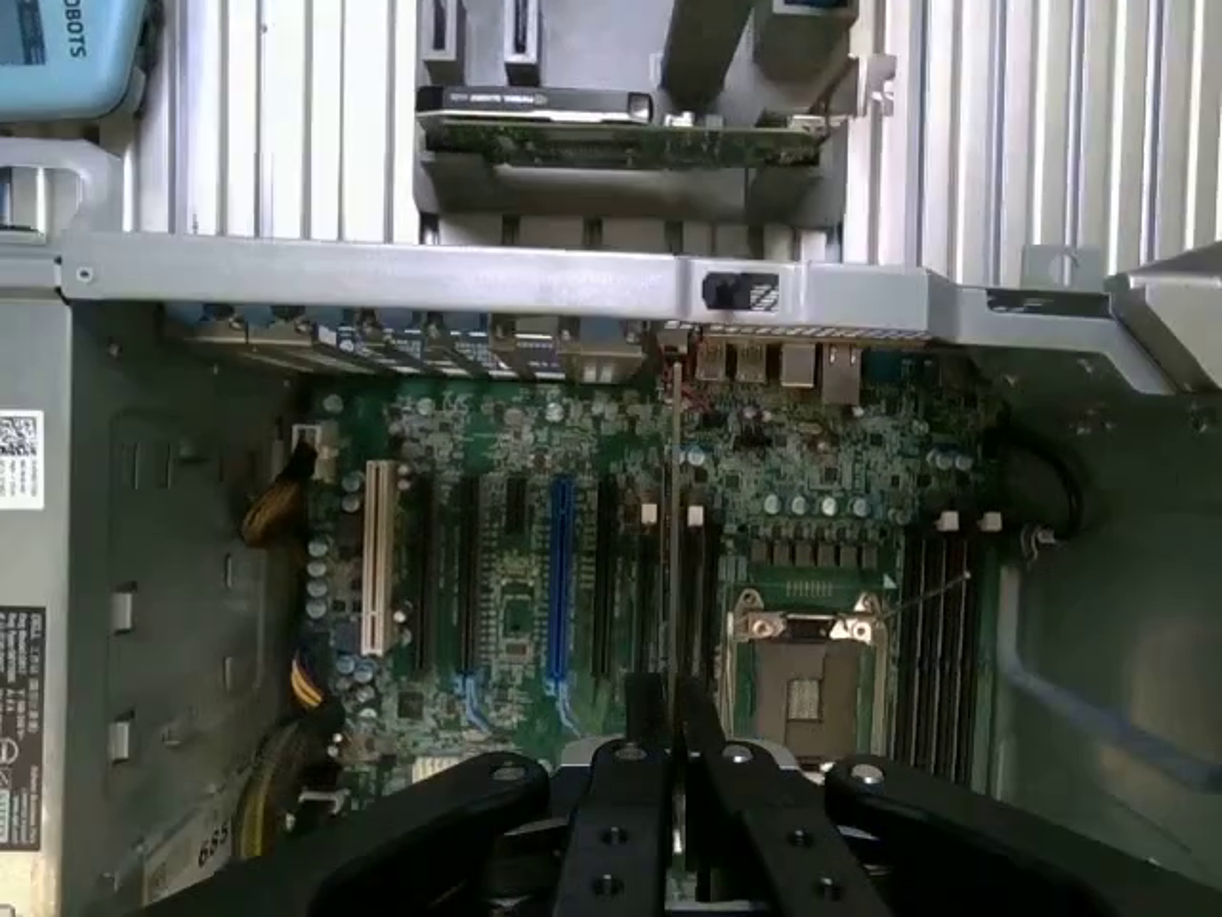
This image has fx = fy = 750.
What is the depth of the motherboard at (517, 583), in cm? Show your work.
Actual size ~ 27.6 cm
Opposite edges: (303, 594), (902, 564)
Apparent size = sqrt((902 - 303)**2 + (594 - 564)**2) = 600 px
Depth = focal length * actual size / apparent size = 750 * 27.6 / 600 = 34.5 cm
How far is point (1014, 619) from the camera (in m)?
0.348
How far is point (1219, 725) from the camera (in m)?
0.233
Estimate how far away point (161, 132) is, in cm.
35.5
